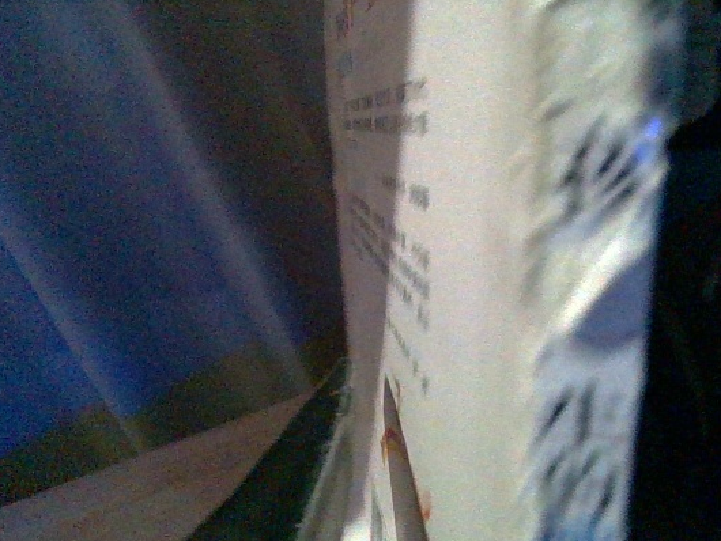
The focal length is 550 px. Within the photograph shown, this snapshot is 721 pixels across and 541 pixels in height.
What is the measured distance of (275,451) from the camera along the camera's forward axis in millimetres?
76

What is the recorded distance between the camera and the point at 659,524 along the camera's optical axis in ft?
0.21

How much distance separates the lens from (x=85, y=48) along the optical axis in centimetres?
33.1

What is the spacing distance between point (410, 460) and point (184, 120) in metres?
0.32

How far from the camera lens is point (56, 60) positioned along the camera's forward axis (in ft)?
1.09

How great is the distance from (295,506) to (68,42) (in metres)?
0.35

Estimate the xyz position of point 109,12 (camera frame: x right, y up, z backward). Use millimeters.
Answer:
(-150, 154, -328)

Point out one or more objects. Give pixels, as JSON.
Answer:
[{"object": "white softcover book", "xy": [455, 272]}]

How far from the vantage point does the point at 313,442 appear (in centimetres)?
7.7

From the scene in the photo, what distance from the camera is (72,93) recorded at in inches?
13.31

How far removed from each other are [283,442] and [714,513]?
0.06m

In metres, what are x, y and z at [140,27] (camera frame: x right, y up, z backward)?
(-0.133, 0.147, -0.332)

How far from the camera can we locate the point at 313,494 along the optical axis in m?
0.07

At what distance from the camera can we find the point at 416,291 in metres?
0.08
